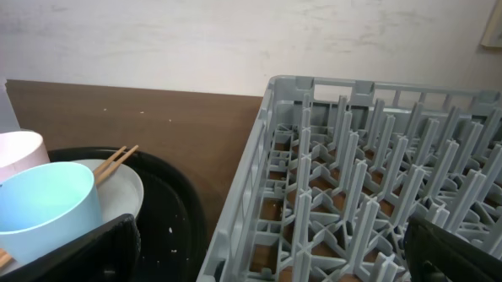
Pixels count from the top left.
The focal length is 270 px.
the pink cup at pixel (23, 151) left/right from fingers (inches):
9.9 left
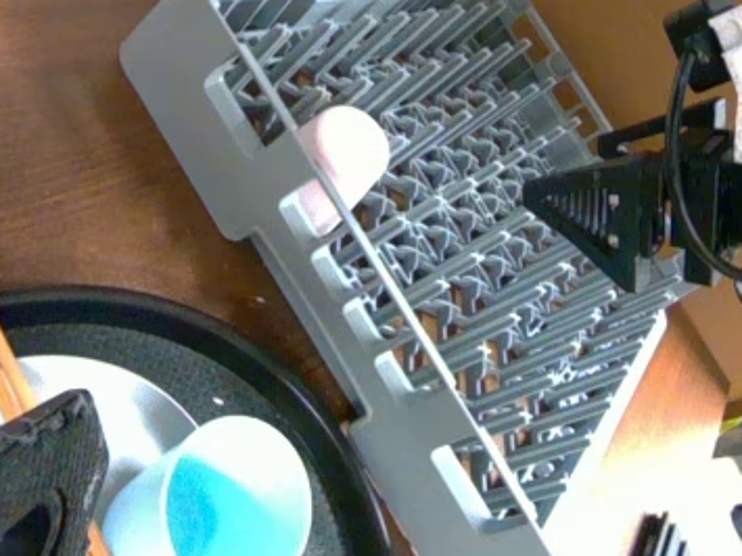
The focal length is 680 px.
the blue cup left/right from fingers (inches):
4.5 left
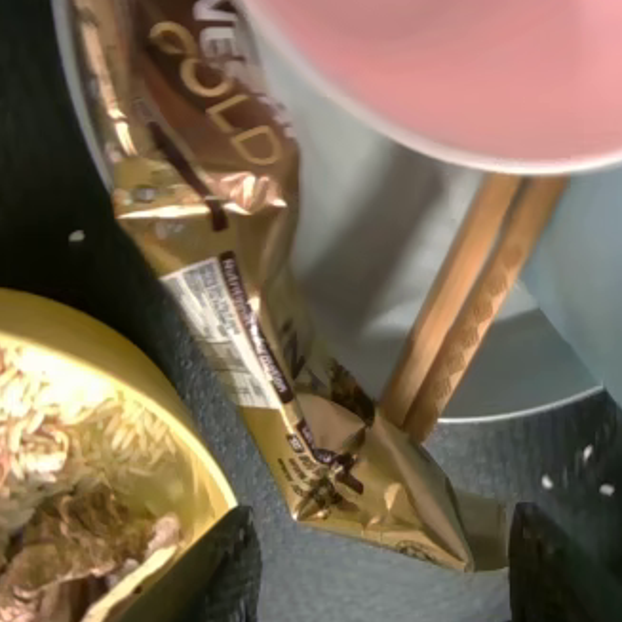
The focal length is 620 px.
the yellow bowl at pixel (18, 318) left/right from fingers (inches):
2.9 left
